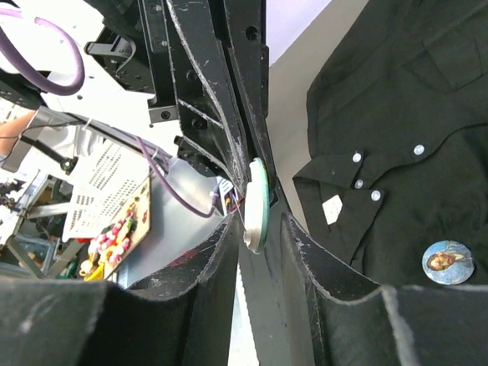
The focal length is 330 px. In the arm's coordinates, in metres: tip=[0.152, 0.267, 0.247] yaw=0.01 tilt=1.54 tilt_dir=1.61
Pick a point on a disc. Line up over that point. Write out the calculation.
Disc: at (257, 201)
Spot straight below the gripper: (259, 219)
Gap right in the picture ≈ 0.013 m
Gap up in the picture ≈ -0.003 m
Picture right, in the arm's axes = (cos(yaw), sin(yaw)) = (cos(0.01), sin(0.01)) = (1.000, 0.010)
Picture up, in the arm's axes = (-sin(yaw), cos(yaw)) = (-0.010, 1.000)
Move = gap right × picture right + gap up × picture up = 0.013 × (1.000, 0.010) + (-0.003) × (-0.010, 1.000) = (0.013, -0.003) m
Goal = tip + move = (0.152, 0.267) + (0.013, -0.003) = (0.165, 0.264) m
Length of the move = √(0.013² + (-0.003)²) = 0.013 m
Lined up before the move (within 0.02 m)? 0.013 < 0.02, so yes
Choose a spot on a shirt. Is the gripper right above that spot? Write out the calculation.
Shirt: at (409, 229)
Spot straight below the gripper: (259, 219)
Gap right in the picture ≈ -0.001 m
Gap up in the picture ≈ 0.083 m (measured in the arm's xy plane; from this camera angle, the point appears below the landing spot)
Picture right, in the arm's axes = (cos(yaw), sin(yaw)) = (cos(0.01), sin(0.01)) = (1.000, 0.010)
Picture up, in the arm's axes = (-sin(yaw), cos(yaw)) = (-0.010, 1.000)
Move = gap right × picture right + gap up × picture up = -0.001 × (1.000, 0.010) + 0.083 × (-0.010, 1.000) = (-0.002, 0.083) m
Goal = tip + move = (0.152, 0.267) + (-0.002, 0.083) = (0.150, 0.350) m
Length of the move = √((-0.002)² + 0.083²) = 0.083 m
Lined up (within 0.02 m)? 0.083 ≥ 0.02, so no
